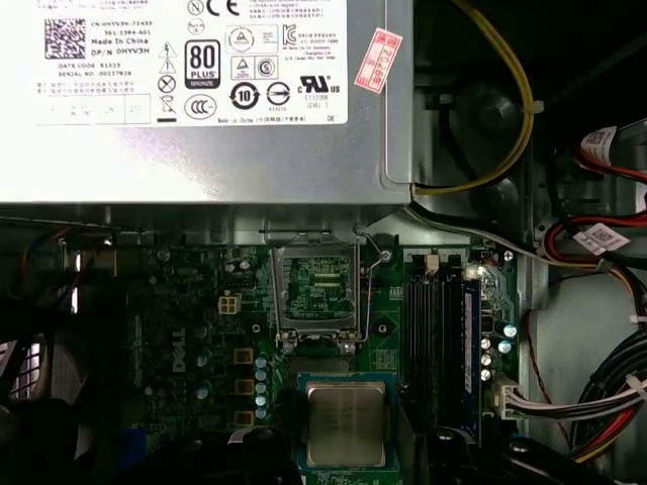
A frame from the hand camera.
### Depth check: is the green board located at x=202, y=333 in front of the cpu located at x=346, y=422 from the camera's point of view? Answer yes or no.
no

### What's the range from the camera to the power supply located at x=202, y=152? Tell me briefly.
Somewhere near 97mm.

### How far off is the socket located at x=316, y=293 from whoever took this picture? Tell me briefly.
The depth is 238mm.

